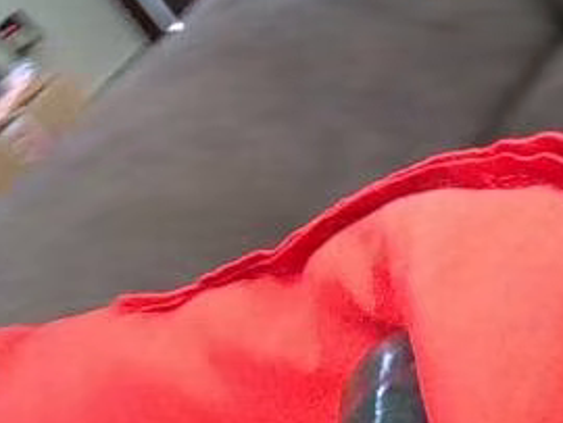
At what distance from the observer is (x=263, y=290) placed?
129 mm

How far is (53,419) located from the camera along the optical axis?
0.484 ft

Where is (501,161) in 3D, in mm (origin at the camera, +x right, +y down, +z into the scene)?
(24, -5, 89)

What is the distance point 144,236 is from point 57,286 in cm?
5.6

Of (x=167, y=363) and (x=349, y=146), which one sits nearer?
(x=167, y=363)

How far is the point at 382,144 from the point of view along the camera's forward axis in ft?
1.807

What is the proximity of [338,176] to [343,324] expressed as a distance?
42.8 centimetres

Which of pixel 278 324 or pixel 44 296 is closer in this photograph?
pixel 278 324

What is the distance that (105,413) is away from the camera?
14.0cm

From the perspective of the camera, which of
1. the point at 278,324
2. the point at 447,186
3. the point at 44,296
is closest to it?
the point at 447,186

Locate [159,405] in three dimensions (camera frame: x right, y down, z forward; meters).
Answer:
(-0.019, 0.030, 0.132)

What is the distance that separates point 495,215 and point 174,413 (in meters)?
0.070

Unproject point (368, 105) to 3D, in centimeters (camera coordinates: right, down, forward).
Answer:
(5.8, -7.0, 56.2)

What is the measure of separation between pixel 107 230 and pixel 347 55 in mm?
197

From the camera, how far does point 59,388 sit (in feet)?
0.493

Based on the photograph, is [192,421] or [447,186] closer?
[447,186]

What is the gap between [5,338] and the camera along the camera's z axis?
0.183 metres

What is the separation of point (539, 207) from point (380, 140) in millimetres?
480

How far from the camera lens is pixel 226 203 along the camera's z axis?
519 millimetres

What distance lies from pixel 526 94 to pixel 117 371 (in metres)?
0.509

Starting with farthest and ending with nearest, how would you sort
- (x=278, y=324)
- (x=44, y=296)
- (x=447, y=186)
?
(x=44, y=296), (x=278, y=324), (x=447, y=186)

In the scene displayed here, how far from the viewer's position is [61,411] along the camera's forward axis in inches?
5.80

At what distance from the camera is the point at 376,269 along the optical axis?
9.7 centimetres
